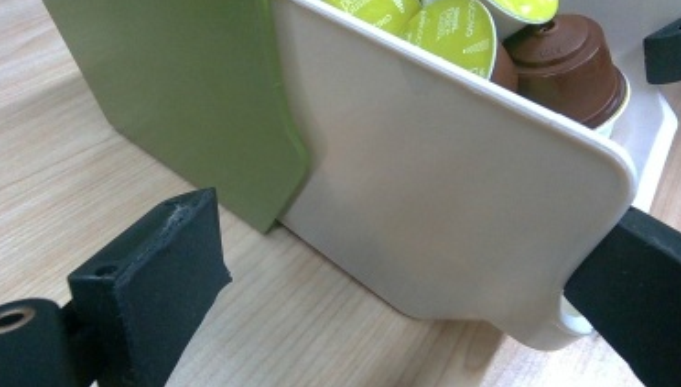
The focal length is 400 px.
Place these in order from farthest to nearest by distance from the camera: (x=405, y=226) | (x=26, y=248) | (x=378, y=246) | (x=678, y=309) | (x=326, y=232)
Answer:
(x=26, y=248), (x=326, y=232), (x=378, y=246), (x=405, y=226), (x=678, y=309)

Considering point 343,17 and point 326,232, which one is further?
point 326,232

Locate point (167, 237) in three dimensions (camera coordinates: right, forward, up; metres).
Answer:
(-0.031, 0.073, -0.008)

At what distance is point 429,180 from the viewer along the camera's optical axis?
0.091 metres

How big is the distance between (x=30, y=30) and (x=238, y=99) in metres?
0.270

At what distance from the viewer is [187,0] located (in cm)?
10.9

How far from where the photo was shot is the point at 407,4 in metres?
0.146

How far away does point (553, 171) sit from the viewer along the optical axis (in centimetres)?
6.9

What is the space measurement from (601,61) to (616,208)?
0.091 metres

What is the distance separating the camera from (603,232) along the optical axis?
72 mm

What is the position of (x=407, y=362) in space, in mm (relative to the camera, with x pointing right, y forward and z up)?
(26, 151, -65)

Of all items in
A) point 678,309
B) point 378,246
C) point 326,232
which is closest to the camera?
point 678,309

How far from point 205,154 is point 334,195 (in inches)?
2.69

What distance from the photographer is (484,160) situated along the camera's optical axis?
7.7 centimetres

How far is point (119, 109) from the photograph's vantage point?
19.7 centimetres

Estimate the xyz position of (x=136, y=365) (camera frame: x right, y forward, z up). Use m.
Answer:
(-0.033, 0.065, -0.028)

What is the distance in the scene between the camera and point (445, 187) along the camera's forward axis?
3.50 inches

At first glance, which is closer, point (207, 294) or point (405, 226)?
point (207, 294)

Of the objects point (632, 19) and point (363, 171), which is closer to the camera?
point (363, 171)

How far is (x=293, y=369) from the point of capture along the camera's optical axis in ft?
0.489

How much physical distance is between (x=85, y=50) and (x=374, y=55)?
0.158 meters

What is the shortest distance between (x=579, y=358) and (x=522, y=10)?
13.4 cm
